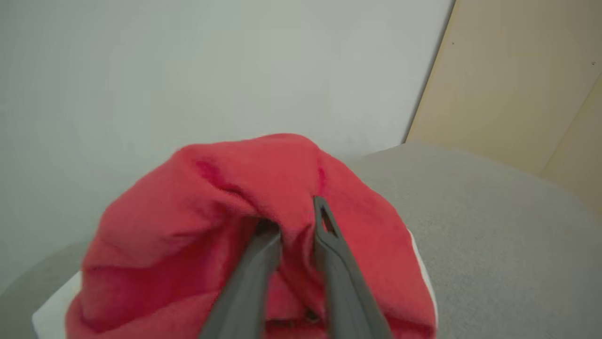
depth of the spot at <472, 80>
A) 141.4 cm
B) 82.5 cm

B

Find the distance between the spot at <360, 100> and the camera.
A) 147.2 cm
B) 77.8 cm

B

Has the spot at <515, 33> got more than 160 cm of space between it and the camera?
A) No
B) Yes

A

